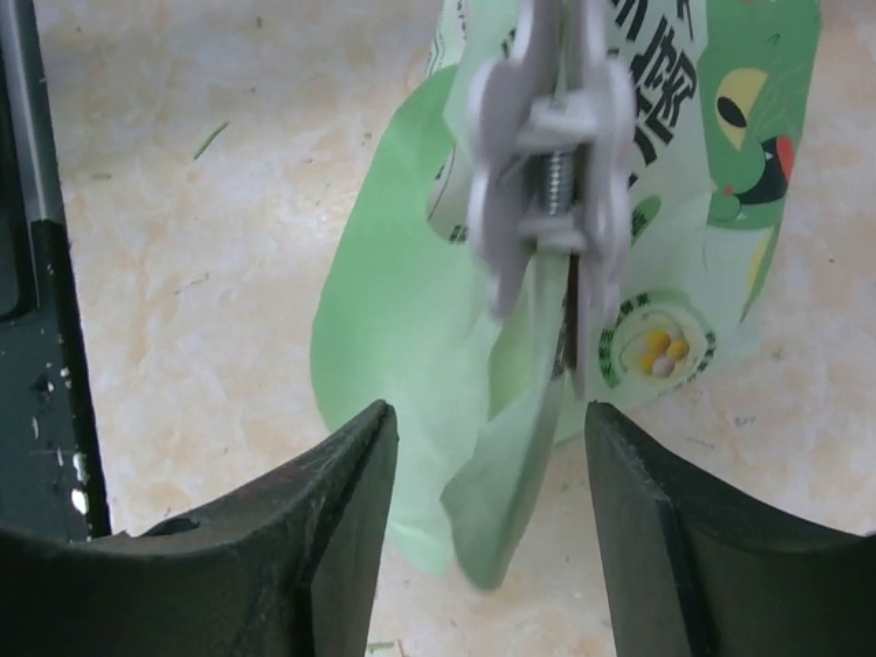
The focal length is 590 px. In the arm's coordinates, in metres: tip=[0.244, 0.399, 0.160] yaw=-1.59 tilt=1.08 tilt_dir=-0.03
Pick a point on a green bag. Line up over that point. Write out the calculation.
Green bag: at (411, 345)
Going straight down, the gripper lands at: (495, 414)
Gap right in the picture ≈ -0.025 m
Gap up in the picture ≈ 0.022 m
Picture right, in the arm's axes = (cos(yaw), sin(yaw)) = (cos(-1.59), sin(-1.59)) = (-0.019, -1.000)
Picture up, in the arm's axes = (-sin(yaw), cos(yaw)) = (1.000, -0.019)
Move = gap right · picture right + gap up · picture up = -0.025 · (-0.019, -1.000) + 0.022 · (1.000, -0.019) = (0.022, 0.025) m
Target = tip + move = (0.244, 0.399) + (0.022, 0.025) = (0.266, 0.424) m
Distance to move = √(0.022² + 0.025²) = 0.033 m
Lined up to begin with (within 0.02 m)? 0.033 ≥ 0.02, so no
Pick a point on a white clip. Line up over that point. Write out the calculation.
White clip: at (552, 140)
Going straight down, the gripper lands at: (495, 414)
Gap right in the picture ≈ 0.008 m
Gap up in the picture ≈ 0.036 m
Picture right, in the arm's axes = (cos(yaw), sin(yaw)) = (cos(-1.59), sin(-1.59)) = (-0.019, -1.000)
Picture up, in the arm's axes = (-sin(yaw), cos(yaw)) = (1.000, -0.019)
Move = gap right · picture right + gap up · picture up = 0.008 · (-0.019, -1.000) + 0.036 · (1.000, -0.019) = (0.036, -0.009) m
Target = tip + move = (0.244, 0.399) + (0.036, -0.009) = (0.280, 0.390) m
Distance to move = √(0.036² + (-0.009)²) = 0.037 m
Lined up to begin with (within 0.02 m)? 0.037 ≥ 0.02, so no
